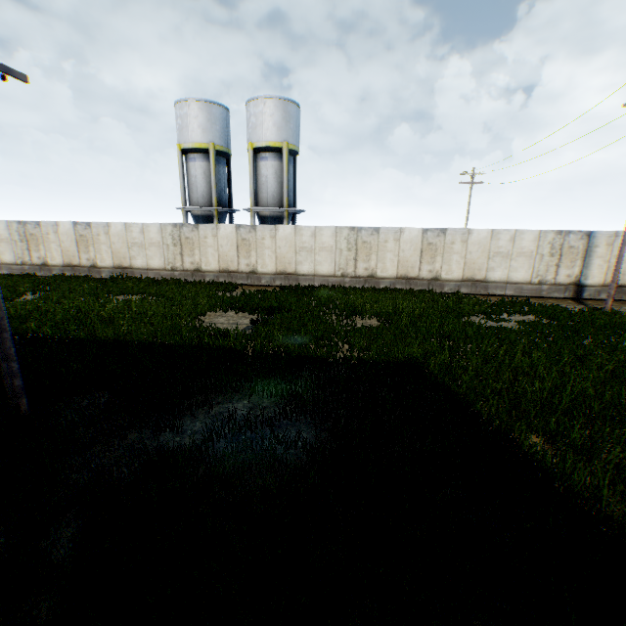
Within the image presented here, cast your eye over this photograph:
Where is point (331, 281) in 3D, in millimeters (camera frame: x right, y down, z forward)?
(1103, -1938, 19078)

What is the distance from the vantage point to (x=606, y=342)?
10.1 meters

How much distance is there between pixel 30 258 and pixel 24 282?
484 cm

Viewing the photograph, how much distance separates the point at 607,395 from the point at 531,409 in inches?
80.7

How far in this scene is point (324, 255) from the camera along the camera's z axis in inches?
739

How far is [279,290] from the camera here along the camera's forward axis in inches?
703

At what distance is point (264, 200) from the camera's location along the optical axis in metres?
24.5

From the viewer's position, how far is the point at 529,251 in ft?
56.6

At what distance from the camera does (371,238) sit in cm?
1817

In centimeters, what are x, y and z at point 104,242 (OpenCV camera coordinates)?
(-1365, -463, 2045)

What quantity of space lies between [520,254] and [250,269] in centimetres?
1558

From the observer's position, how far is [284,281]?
19469mm

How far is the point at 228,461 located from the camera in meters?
4.50

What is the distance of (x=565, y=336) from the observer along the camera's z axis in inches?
415

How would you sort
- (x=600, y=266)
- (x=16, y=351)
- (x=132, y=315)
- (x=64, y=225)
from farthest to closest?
(x=64, y=225), (x=600, y=266), (x=132, y=315), (x=16, y=351)

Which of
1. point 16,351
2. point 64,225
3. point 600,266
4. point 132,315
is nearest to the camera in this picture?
point 16,351

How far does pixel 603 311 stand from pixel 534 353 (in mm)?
8524

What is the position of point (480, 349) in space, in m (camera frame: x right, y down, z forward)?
(4.64, 1.01, 8.66)

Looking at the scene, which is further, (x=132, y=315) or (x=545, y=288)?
(x=545, y=288)

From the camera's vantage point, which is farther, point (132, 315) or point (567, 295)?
point (567, 295)

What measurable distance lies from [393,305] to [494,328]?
383 centimetres

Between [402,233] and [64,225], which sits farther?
[64,225]

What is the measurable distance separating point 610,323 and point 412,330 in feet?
28.6
